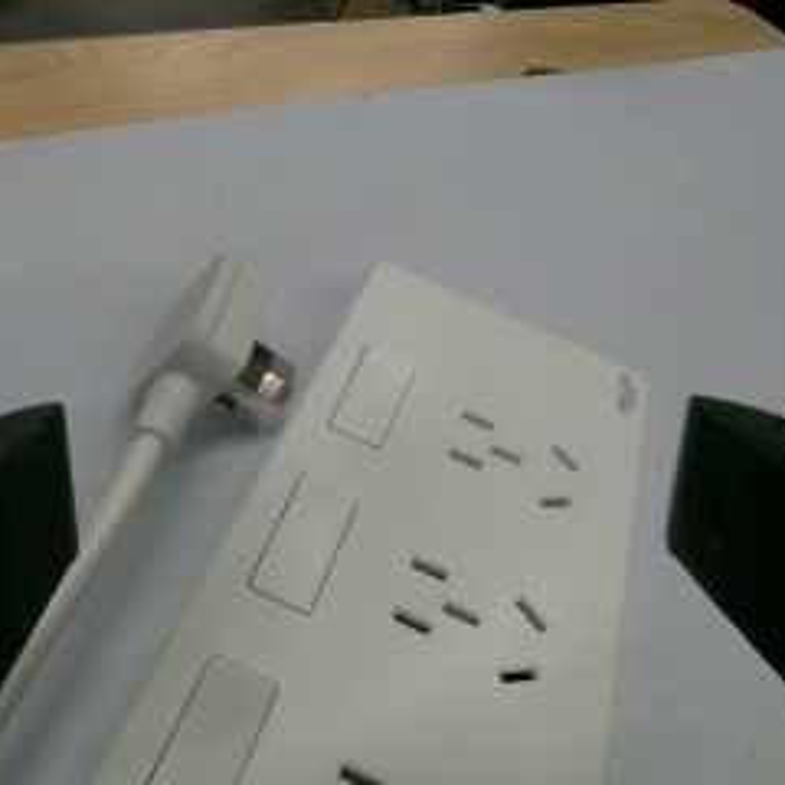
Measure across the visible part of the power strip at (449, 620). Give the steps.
True span: about 8.3 cm
Endpoints: (241, 516), (609, 700)
Span in the image = sqrt((609 - 241)^2 + (700 - 516)^2) = 411 px
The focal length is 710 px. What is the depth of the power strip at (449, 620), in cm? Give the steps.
Distance = focal length * true span / span in the image = 710 * 8.3 / 411 = 14.3 cm
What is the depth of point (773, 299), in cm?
27.5
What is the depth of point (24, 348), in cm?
19.5
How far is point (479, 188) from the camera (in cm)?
28.2
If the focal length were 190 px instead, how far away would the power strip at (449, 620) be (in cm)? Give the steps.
Distance = focal length * true span / span in the image = 190 * 8.3 / 411 = 3.8 cm
